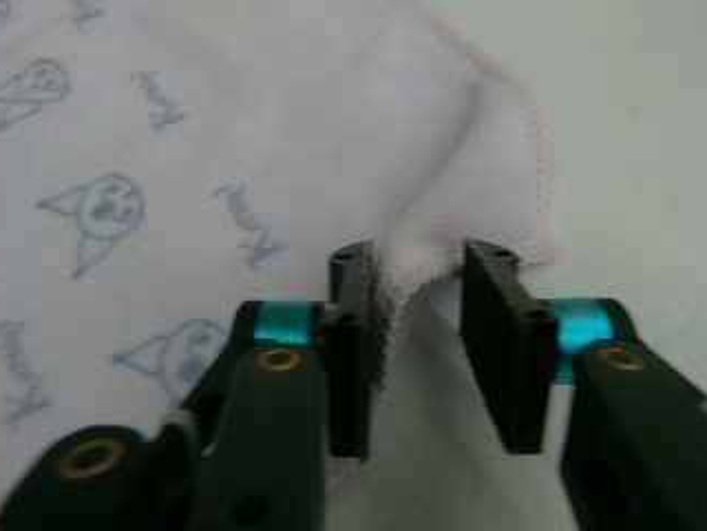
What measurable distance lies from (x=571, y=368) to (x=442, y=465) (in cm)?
3.8

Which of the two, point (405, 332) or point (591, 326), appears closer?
point (591, 326)

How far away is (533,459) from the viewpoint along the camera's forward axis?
0.314 feet

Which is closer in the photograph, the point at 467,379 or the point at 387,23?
the point at 467,379

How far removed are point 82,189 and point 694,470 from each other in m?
0.143

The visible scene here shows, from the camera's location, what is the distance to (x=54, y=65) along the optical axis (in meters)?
0.154

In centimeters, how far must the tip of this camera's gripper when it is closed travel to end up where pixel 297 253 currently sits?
2.9

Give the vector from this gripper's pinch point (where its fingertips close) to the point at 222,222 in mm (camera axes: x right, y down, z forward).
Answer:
(-46, -17, 12)

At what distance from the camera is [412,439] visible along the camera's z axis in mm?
99

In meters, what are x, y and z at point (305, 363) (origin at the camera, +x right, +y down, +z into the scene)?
(-0.007, 0.014, 0.068)

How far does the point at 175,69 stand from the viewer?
0.490 ft

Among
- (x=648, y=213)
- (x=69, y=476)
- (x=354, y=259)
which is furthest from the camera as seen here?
(x=648, y=213)

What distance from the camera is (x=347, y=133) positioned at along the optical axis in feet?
0.438

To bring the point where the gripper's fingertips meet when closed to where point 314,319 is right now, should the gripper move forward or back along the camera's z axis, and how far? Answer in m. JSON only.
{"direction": "back", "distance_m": 0.034}

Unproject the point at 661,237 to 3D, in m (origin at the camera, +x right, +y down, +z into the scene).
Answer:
(0.075, -0.007, 0.114)

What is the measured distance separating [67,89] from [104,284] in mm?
71

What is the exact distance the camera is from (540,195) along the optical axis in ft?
0.348

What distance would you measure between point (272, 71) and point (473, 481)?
0.124m

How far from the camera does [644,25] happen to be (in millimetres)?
145

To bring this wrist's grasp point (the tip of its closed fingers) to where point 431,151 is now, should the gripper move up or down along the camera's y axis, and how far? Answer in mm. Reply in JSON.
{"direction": "up", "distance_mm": 37}

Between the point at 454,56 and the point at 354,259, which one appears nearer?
the point at 354,259

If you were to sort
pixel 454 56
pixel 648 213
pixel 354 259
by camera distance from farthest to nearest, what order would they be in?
pixel 454 56, pixel 648 213, pixel 354 259

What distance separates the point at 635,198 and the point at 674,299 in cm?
2.8

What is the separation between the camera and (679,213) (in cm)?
11.6

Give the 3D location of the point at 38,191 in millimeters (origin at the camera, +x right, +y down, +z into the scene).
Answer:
(-86, -20, 132)

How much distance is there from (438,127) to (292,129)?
41 mm

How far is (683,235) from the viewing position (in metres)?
0.114
